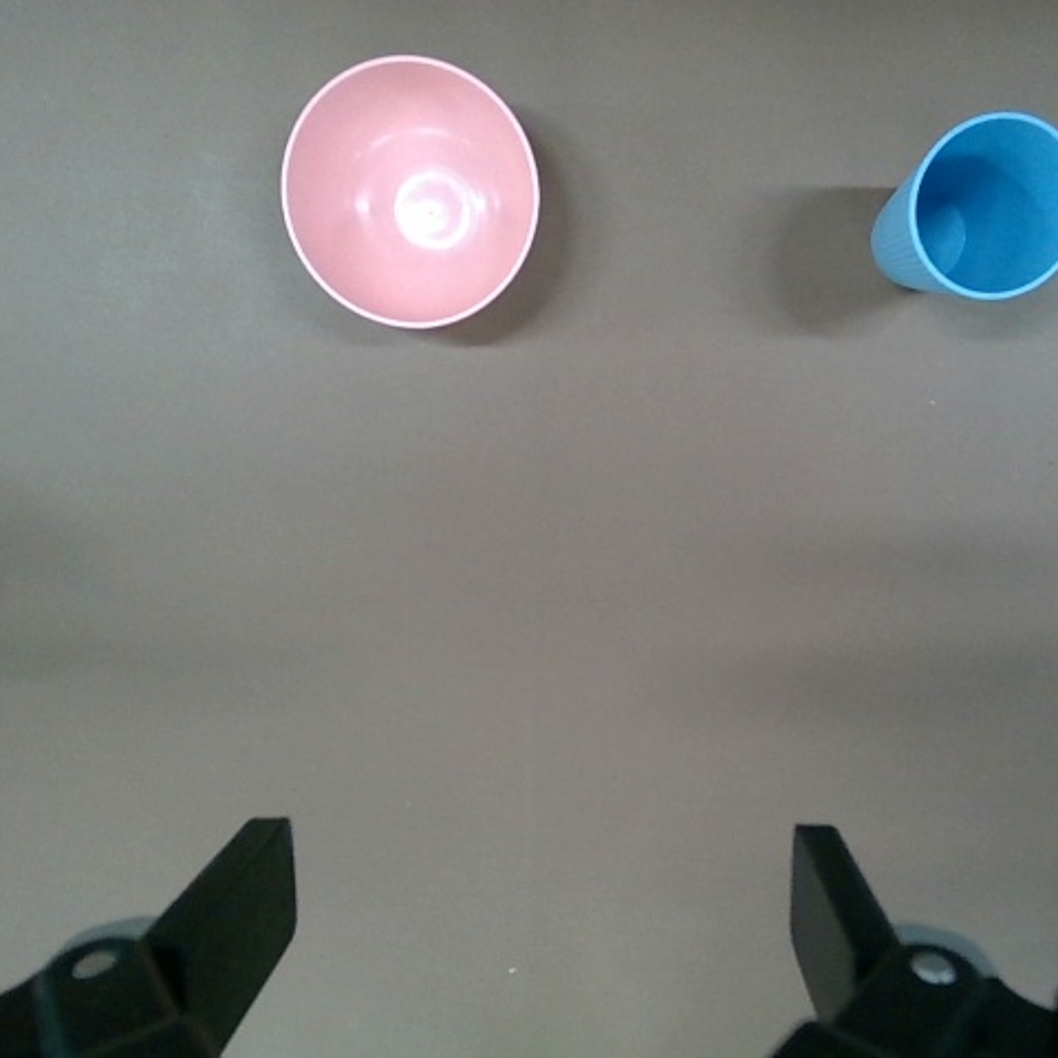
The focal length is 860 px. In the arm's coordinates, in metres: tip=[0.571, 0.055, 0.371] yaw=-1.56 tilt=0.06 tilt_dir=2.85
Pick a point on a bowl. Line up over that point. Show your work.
Bowl: pixel (408, 159)
Going straight down, the gripper lands at: (593, 527)
Error right in the picture: about -0.100 m
Error up in the picture: about 0.214 m
Picture right, in the arm's axes = (cos(yaw), sin(yaw)) = (cos(-1.56), sin(-1.56)) = (0.011, -1.000)
Picture up, in the arm's axes = (-sin(yaw), cos(yaw)) = (1.000, 0.011)
Move = error right * picture right + error up * picture up = -0.100 * (0.011, -1.000) + 0.214 * (1.000, 0.011) = (0.213, 0.102) m
New position = tip + move = (0.571, 0.055) + (0.213, 0.102) = (0.784, 0.157) m
Length of the move = sqrt(0.213^2 + 0.102^2) = 0.236 m
Lined up before the move (within 0.02 m)? 0.236 >= 0.02, so no
